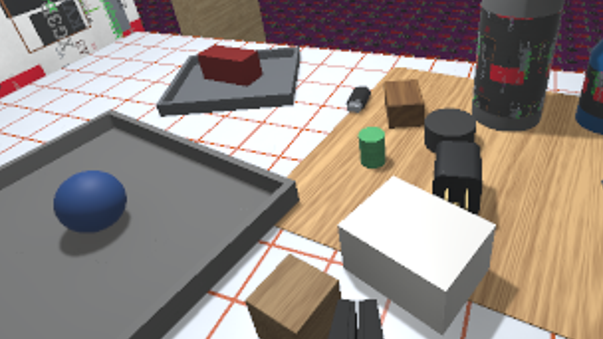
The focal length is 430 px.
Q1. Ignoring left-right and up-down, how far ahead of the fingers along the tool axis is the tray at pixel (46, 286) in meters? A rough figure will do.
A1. approximately 0.10 m

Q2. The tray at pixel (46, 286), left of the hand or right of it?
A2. left

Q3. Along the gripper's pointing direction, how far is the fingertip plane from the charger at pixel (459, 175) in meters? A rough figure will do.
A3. approximately 0.12 m

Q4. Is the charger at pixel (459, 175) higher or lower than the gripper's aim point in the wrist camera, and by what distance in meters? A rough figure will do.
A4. up by 0.02 m

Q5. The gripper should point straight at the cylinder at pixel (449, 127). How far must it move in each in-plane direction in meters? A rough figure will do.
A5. right by 0.07 m, up by 0.04 m

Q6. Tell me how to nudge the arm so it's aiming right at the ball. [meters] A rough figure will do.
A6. left by 0.18 m, up by 0.00 m

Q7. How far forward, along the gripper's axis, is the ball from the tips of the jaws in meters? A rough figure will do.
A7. approximately 0.12 m

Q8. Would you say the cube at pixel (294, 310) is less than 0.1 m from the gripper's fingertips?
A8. yes

